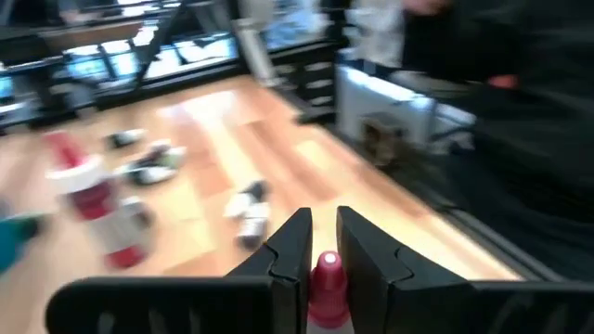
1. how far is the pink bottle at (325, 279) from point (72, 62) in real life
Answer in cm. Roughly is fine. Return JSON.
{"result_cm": 62}
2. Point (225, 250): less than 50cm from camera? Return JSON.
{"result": true}
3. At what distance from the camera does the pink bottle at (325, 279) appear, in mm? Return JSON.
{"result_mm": 85}
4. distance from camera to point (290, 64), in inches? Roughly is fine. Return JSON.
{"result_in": 27}
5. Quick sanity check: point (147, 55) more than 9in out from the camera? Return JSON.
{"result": true}
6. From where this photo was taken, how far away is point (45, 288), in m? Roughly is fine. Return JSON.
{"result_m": 0.24}
